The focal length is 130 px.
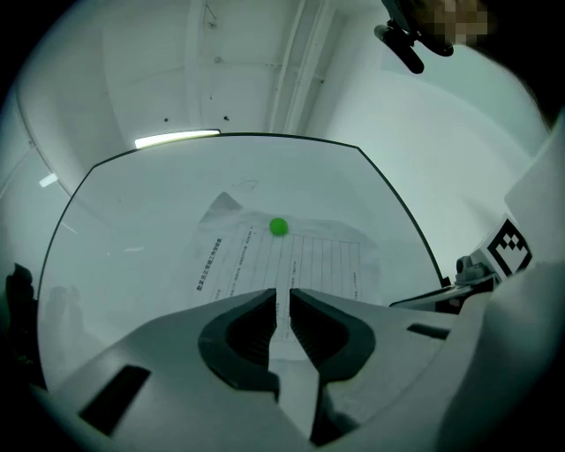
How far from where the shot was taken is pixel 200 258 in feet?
0.57

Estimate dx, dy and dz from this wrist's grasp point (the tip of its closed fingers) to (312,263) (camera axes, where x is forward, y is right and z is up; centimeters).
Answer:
(8.6, 3.6, -0.5)

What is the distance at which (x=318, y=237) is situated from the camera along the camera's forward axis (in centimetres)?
22.4

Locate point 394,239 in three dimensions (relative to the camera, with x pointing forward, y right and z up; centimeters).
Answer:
(25.0, 25.0, -3.3)

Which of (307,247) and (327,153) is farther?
(327,153)

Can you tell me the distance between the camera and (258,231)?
212 millimetres

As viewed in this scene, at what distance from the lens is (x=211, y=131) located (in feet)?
4.11

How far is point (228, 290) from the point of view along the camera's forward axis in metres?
0.16

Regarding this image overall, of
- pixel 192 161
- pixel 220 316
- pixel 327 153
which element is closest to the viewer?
pixel 220 316

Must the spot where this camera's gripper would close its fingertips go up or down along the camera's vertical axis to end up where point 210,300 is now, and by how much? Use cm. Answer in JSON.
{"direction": "down", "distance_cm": 4.4}

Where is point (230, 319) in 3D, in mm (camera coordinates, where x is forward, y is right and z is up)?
(60, -28, -51)

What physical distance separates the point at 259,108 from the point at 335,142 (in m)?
1.92

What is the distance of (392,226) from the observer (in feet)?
0.89

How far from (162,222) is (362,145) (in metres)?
1.44

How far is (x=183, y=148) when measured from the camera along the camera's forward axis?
1.037 feet

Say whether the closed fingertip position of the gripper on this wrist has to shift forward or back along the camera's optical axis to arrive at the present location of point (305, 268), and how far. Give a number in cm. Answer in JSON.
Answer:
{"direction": "forward", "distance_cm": 8.0}

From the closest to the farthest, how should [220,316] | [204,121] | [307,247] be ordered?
[220,316] < [307,247] < [204,121]

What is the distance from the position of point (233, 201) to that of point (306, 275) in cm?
18.1

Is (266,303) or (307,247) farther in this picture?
(307,247)

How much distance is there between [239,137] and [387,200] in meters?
0.49

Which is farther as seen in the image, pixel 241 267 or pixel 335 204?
pixel 335 204

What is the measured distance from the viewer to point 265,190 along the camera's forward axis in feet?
0.87

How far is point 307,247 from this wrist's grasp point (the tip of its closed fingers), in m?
0.11

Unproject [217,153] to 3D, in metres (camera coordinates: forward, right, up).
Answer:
(0.317, -0.179, 0.197)

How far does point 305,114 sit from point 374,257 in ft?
7.85

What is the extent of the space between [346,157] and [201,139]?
494 millimetres

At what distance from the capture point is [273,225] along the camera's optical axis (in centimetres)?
21.9
